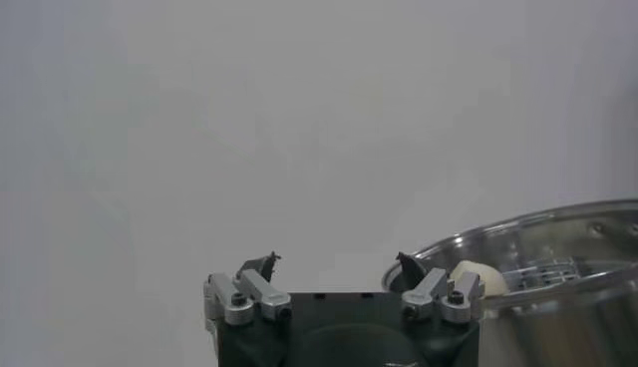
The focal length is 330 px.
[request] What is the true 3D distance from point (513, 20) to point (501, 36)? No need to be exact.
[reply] 0.06 meters
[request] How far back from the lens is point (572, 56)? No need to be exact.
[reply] 0.81 meters
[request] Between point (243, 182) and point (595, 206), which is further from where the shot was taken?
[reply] point (243, 182)
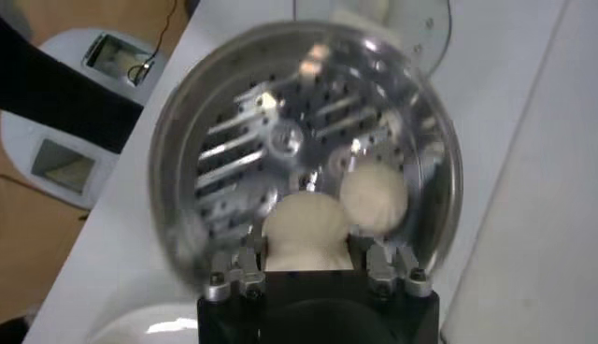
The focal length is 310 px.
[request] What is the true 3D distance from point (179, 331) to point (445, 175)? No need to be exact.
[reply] 0.43 meters
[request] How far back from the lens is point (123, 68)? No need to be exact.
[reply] 1.04 meters
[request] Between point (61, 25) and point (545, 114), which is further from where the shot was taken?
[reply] point (61, 25)
